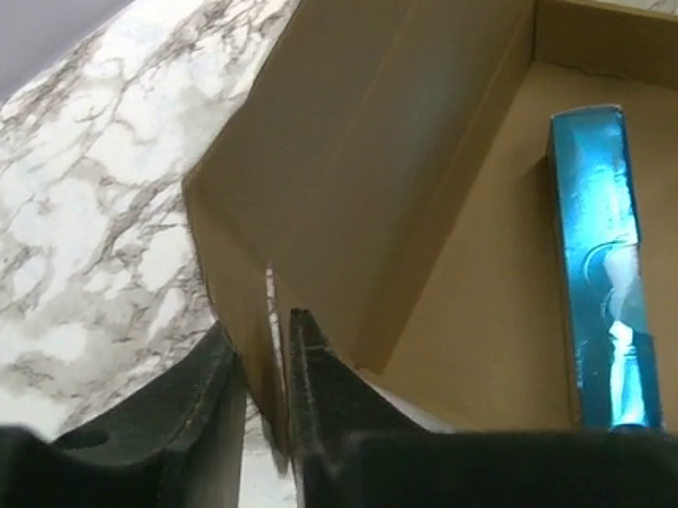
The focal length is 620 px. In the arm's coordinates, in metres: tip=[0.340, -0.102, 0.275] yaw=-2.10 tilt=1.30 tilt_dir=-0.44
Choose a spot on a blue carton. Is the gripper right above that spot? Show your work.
Blue carton: pixel (612, 352)
Spot straight below the gripper: (413, 439)
Error right in the picture ≈ 0.107 m
Error up in the picture ≈ 0.029 m
Picture right, in the arm's axes = (cos(yaw), sin(yaw)) = (cos(-2.10), sin(-2.10)) = (-0.505, -0.863)
Picture up, in the arm's axes = (-sin(yaw), cos(yaw)) = (0.863, -0.505)
Move = error right × picture right + error up × picture up = 0.107 × (-0.505, -0.863) + 0.029 × (0.863, -0.505) = (-0.029, -0.107) m
Target = tip + move = (0.340, -0.102) + (-0.029, -0.107) = (0.311, -0.209) m
Distance to move = √((-0.029)² + (-0.107)²) = 0.111 m
Lined up (within 0.02 m)? 0.111 ≥ 0.02, so no
